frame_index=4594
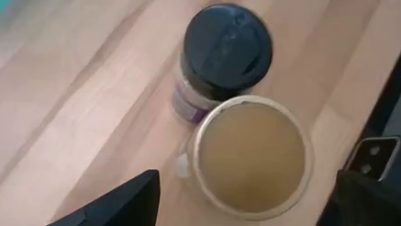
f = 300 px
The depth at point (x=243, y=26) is 5.8 inches.
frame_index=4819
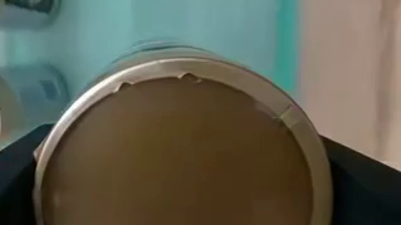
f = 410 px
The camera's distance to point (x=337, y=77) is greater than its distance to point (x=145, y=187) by 9.5 inches.
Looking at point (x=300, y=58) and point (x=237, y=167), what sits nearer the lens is point (x=237, y=167).
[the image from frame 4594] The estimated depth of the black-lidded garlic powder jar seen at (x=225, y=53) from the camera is 5.6 inches.
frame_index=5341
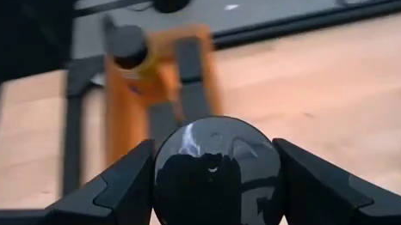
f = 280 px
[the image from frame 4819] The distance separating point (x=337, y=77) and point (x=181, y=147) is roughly 10.5 inches.
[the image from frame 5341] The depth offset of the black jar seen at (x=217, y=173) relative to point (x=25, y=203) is -9.3 inches.
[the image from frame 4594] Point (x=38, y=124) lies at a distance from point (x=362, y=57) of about 11.6 inches.
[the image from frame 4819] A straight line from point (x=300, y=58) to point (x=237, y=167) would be 10.1 inches long.
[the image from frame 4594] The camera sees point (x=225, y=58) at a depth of 5.6 inches.
